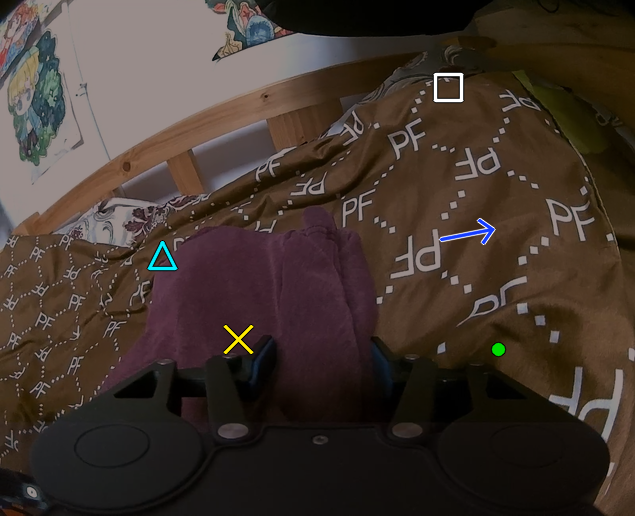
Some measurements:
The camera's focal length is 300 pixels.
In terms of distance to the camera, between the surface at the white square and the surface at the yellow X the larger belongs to the surface at the white square.
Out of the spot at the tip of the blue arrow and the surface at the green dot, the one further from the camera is the spot at the tip of the blue arrow.
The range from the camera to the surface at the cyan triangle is thirty centimetres.
